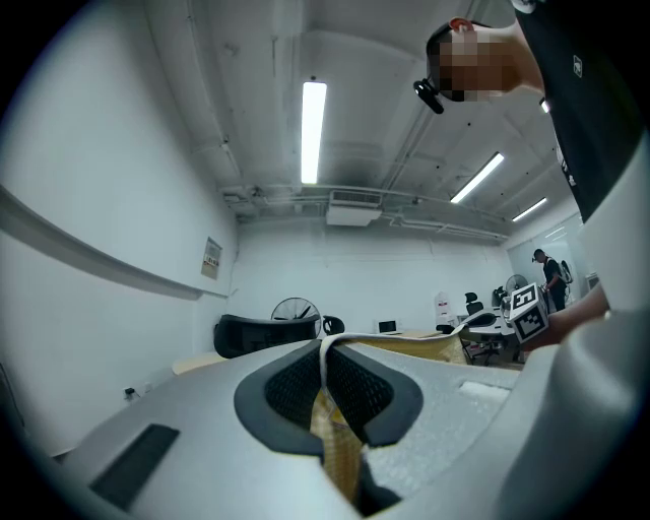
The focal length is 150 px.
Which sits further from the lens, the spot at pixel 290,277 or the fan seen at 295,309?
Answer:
spot at pixel 290,277
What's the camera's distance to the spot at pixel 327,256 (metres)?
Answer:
3.01
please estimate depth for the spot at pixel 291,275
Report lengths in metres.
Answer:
2.81
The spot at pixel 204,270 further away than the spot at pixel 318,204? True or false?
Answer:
False
